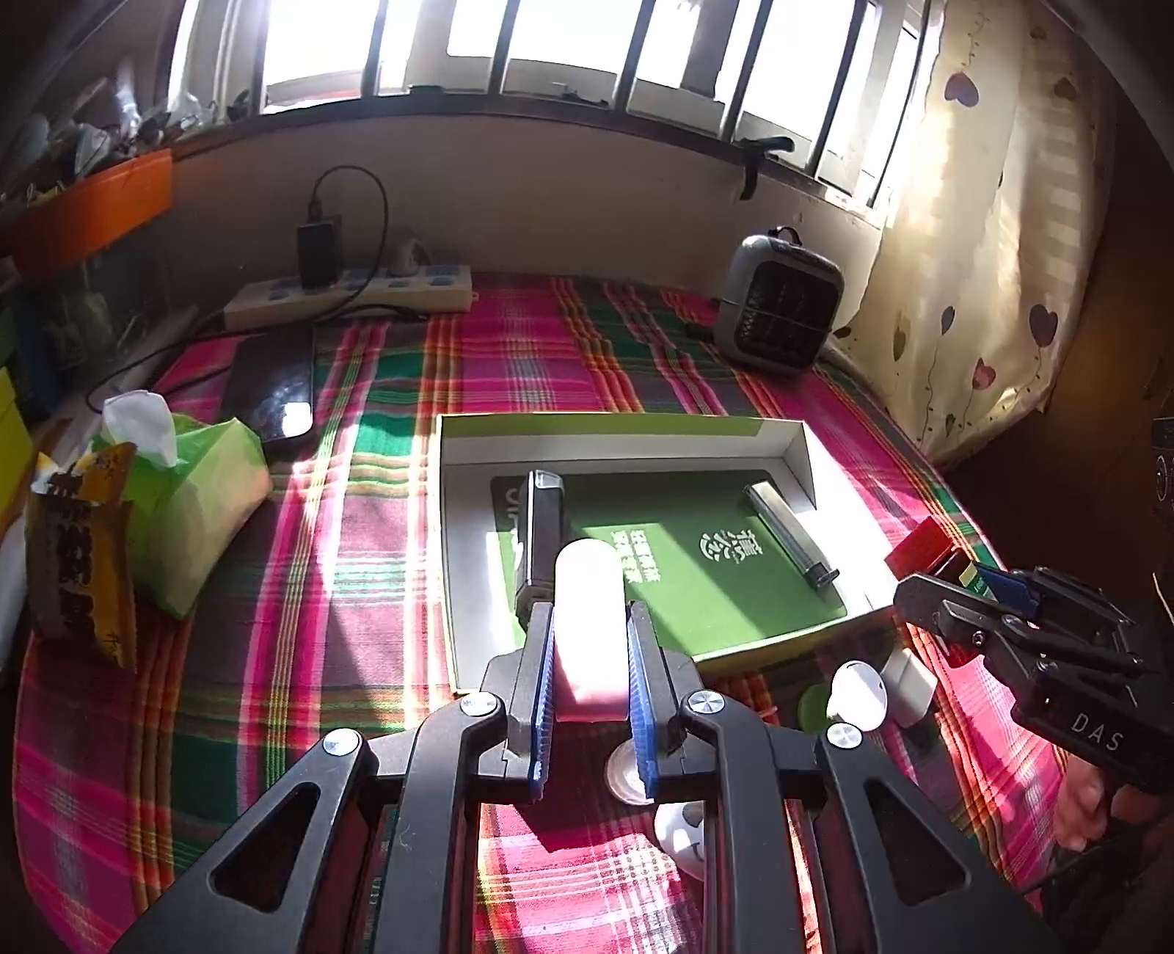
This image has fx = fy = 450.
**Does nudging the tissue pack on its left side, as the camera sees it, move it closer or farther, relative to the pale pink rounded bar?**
closer

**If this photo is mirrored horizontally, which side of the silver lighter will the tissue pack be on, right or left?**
right

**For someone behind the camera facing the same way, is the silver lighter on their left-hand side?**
no

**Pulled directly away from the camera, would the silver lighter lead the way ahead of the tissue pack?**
yes

